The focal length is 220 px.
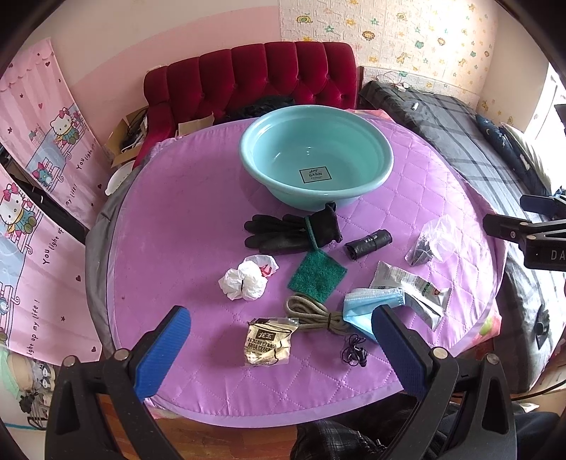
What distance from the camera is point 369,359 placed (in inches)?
10.46

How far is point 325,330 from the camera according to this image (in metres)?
0.293

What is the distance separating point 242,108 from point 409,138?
838 millimetres

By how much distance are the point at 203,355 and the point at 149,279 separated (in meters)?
0.167

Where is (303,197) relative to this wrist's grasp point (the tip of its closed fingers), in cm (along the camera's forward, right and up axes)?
(15.8, 3.3, 9.9)

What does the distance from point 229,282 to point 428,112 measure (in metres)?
1.497

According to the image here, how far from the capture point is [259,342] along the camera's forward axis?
0.259m

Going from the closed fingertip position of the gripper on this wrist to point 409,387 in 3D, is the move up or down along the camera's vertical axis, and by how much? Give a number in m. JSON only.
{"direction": "down", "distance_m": 0.025}

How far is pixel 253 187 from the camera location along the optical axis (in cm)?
42.0

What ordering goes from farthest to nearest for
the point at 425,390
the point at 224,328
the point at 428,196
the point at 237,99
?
the point at 237,99 → the point at 428,196 → the point at 224,328 → the point at 425,390

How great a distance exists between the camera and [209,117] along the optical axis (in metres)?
1.003

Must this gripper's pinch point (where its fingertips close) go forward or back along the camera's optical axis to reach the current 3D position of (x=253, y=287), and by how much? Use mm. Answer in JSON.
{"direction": "forward", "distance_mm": 159}

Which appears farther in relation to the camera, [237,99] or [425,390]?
[237,99]

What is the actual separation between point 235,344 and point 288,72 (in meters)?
1.279

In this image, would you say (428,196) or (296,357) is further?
(428,196)

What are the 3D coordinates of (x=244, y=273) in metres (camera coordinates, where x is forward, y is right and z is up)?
(0.289, -0.047, -0.038)

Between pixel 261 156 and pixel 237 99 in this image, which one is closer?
pixel 261 156

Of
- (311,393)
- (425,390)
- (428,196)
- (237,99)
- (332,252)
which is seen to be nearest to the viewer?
(425,390)

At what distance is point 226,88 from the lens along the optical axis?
0.942 metres

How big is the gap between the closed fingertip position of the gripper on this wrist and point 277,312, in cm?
19.0

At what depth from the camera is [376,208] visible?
38.0 centimetres

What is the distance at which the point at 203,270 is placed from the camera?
34.3 centimetres

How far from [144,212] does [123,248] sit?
0.303 ft

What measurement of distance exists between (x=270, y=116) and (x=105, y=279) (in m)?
0.473

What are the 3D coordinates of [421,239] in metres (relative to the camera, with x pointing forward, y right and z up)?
(0.315, 0.244, 0.010)

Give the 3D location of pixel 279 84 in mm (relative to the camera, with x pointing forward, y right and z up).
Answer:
(974, 1, 893)

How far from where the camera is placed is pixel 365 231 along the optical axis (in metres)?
0.360
